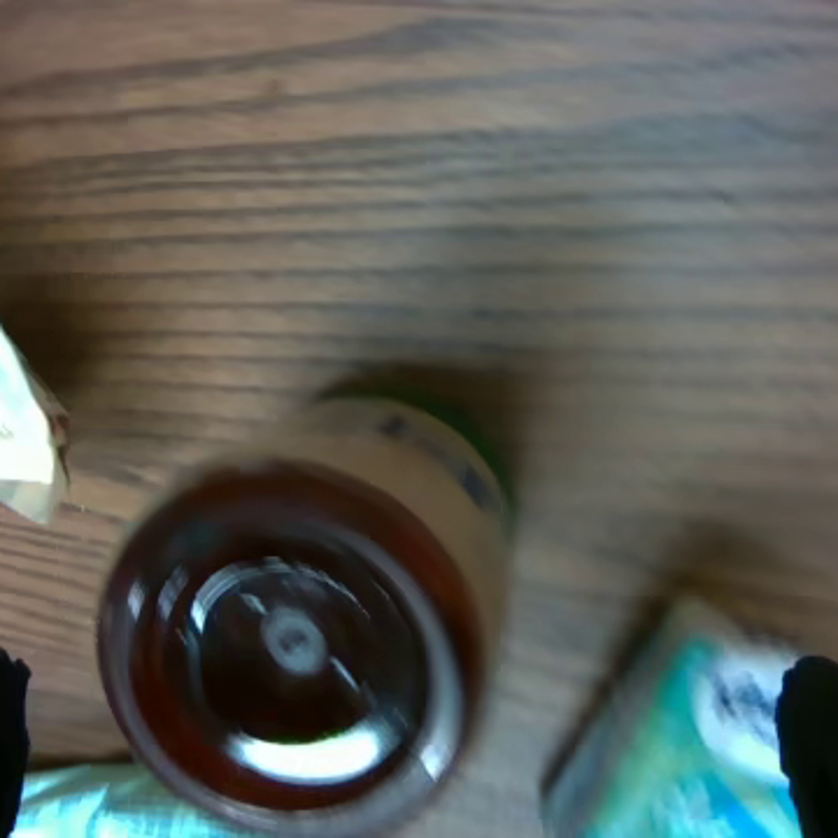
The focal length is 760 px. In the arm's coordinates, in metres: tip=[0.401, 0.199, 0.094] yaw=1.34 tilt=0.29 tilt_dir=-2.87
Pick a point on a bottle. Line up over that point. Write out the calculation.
Bottle: at (303, 601)
Spot straight below the gripper: (432, 641)
Error right in the picture ≈ -0.019 m
Error up in the picture ≈ 0.005 m
Picture right, in the arm's axes = (cos(yaw), sin(yaw)) = (cos(1.34), sin(1.34)) = (0.229, 0.973)
Picture up, in the arm's axes = (-sin(yaw), cos(yaw)) = (-0.973, 0.229)
Move = error right × picture right + error up × picture up = -0.019 × (0.229, 0.973) + 0.005 × (-0.973, 0.229) = (-0.009, -0.017) m
Goal = tip + move = (0.401, 0.199) + (-0.009, -0.017) = (0.392, 0.182) m
Length of the move = √((-0.009)² + (-0.017)²) = 0.019 m
Already lined up (within 0.02 m)? 0.019 < 0.02, so yes
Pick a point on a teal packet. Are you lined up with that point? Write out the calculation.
Teal packet: at (671, 771)
Spot straight below the gripper: (432, 641)
Error right in the picture ≈ 0.047 m
Error up in the picture ≈ -0.055 m
Picture right, in the arm's axes = (cos(yaw), sin(yaw)) = (cos(1.34), sin(1.34)) = (0.229, 0.973)
Picture up, in the arm's axes = (-sin(yaw), cos(yaw)) = (-0.973, 0.229)
Move = error right × picture right + error up × picture up = 0.047 × (0.229, 0.973) + (-0.055) × (-0.973, 0.229) = (0.064, 0.033) m
Goal = tip + move = (0.401, 0.199) + (0.064, 0.033) = (0.465, 0.232) m
Length of the move = √(0.064² + 0.033²) = 0.072 m
Lined up (within 0.02 m)? 0.072 ≥ 0.02, so no
